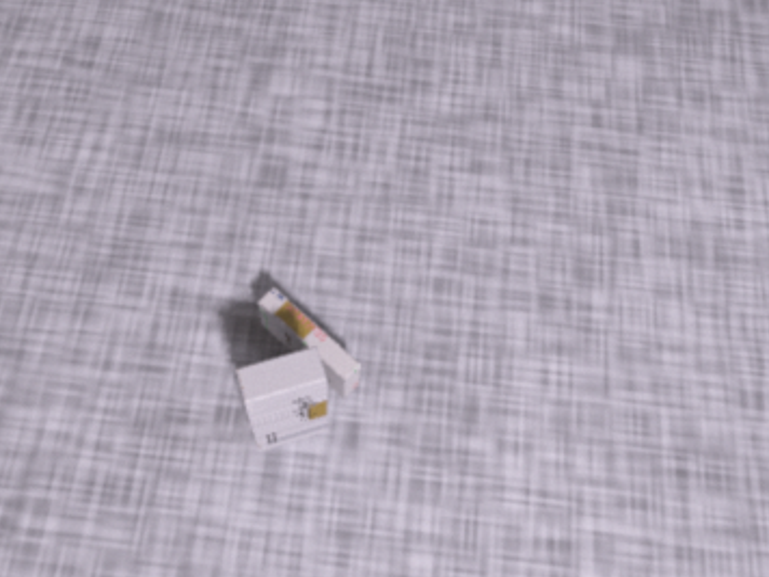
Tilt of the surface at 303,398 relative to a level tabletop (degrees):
90
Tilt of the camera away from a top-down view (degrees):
23
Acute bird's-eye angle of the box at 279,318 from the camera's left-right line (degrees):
42
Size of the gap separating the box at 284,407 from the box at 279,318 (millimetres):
10
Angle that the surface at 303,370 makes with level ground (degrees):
1
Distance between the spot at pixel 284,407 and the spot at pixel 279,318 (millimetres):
61
